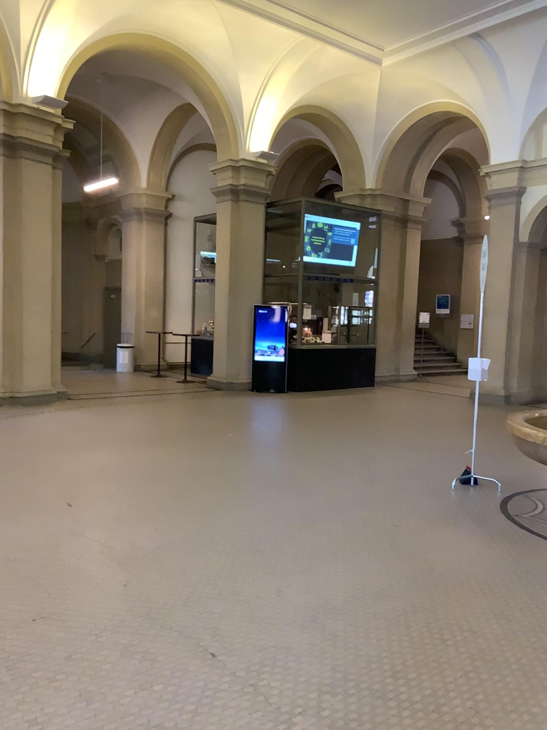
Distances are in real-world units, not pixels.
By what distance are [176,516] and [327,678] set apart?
7.43 feet

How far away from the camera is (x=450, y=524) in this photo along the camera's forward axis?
478cm

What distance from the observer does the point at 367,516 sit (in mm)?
4918

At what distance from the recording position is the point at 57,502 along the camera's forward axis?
4.92 metres

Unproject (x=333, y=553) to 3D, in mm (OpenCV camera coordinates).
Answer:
(418, 1343, 4160)

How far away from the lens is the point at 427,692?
2.64 meters

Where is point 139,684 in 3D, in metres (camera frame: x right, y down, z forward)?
(-0.57, 1.41, 2.62)

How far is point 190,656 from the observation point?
2852 millimetres

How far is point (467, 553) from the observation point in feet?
13.9

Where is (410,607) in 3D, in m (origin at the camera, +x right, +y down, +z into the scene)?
(0.78, 1.41, 3.42)

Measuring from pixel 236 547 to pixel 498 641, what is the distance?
70.0 inches

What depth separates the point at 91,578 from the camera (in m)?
3.61

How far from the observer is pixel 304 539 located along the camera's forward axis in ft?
14.4

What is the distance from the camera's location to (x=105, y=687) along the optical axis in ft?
8.53
